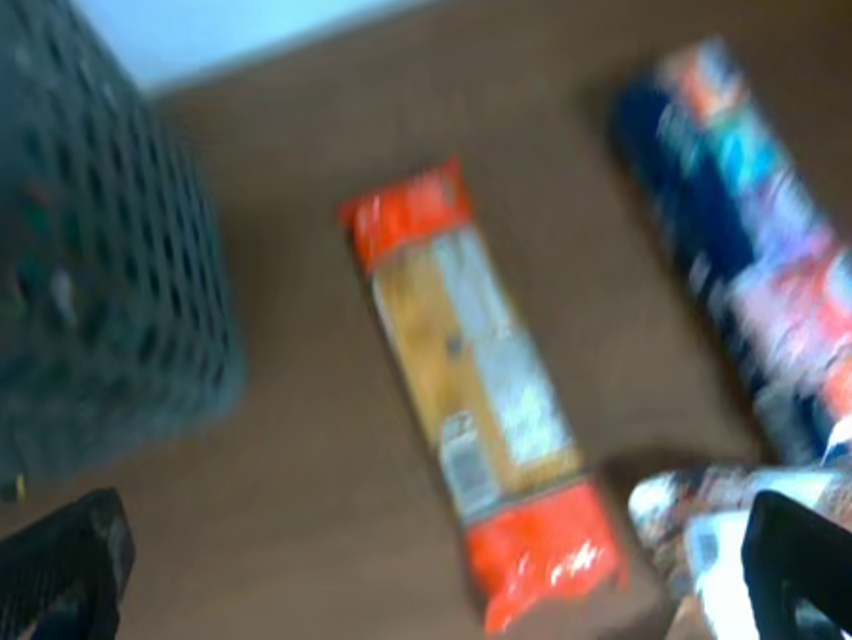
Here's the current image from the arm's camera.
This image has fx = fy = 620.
Looking down from my wrist, is the packet at pixel 493,422 off to my left?
=> no
Forward gap along the tool axis between gripper tips and the packet at pixel 493,422? A rough figure will do. Say it as you would aloud.
=> ten inches
